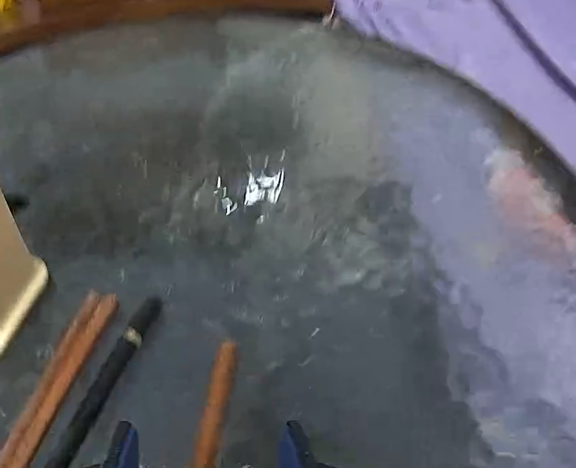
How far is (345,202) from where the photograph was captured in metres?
0.24

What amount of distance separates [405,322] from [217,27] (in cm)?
41.2

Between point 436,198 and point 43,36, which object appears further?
point 43,36

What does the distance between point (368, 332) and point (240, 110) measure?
0.644ft

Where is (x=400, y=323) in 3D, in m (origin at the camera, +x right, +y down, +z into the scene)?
(0.049, 0.037, 0.183)

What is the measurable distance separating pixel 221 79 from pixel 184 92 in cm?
3.5

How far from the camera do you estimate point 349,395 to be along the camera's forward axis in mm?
159

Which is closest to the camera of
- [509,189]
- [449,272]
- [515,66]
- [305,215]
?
[449,272]

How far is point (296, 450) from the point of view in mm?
96

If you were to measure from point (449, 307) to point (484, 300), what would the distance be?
2.1cm

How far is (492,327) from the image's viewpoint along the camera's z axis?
7.20 inches

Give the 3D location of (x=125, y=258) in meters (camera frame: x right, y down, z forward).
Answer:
(-0.080, 0.011, 0.206)

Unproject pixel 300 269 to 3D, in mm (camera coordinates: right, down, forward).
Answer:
(6, 16, 203)

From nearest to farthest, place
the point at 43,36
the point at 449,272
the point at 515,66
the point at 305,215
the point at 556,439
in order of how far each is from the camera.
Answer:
the point at 556,439 → the point at 449,272 → the point at 305,215 → the point at 515,66 → the point at 43,36

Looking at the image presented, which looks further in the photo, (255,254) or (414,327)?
(255,254)

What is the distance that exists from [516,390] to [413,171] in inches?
5.63

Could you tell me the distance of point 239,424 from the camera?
0.15 m

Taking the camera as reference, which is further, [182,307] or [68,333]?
[182,307]

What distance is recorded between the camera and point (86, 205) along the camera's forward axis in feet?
0.78

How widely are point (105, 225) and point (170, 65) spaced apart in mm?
219

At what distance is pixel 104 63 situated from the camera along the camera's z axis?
0.41 metres

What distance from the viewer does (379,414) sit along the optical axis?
0.503ft

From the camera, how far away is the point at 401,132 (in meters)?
0.29
